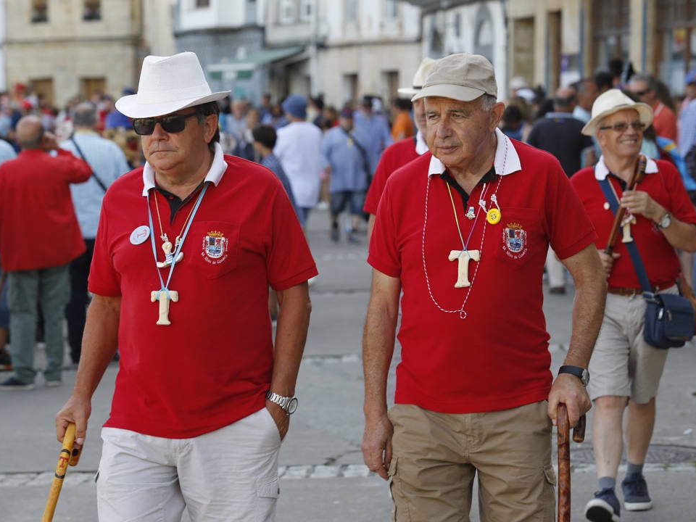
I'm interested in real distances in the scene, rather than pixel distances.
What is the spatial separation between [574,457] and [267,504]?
365cm

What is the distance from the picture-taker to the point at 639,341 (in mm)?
6388

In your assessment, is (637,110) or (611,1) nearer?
(637,110)

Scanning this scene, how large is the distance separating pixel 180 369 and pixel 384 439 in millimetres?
674

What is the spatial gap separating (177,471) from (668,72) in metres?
19.0

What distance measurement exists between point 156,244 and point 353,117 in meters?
17.7

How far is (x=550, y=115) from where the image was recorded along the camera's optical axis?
43.7 feet

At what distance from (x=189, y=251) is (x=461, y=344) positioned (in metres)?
0.88

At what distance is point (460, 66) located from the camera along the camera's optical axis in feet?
14.0

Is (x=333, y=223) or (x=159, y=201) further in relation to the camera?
(x=333, y=223)

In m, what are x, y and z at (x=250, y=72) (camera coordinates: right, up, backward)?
(-3.53, 6.81, -50.05)

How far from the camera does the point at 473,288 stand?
4.22 m

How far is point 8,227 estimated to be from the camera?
31.9 feet

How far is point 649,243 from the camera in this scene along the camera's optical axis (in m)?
6.35

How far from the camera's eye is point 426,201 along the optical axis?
4335 millimetres

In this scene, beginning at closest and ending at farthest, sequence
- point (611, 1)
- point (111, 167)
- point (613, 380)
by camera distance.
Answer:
point (613, 380), point (111, 167), point (611, 1)

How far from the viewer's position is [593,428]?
6.39 m

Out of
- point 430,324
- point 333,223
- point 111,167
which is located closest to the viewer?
point 430,324

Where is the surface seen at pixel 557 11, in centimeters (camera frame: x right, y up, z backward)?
(413, 493, -2723)

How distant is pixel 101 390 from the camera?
977cm

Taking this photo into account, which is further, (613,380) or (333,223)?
(333,223)

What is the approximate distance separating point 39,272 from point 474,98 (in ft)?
20.8

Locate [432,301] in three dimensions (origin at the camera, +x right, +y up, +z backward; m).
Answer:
(0.26, -0.13, -4.26)
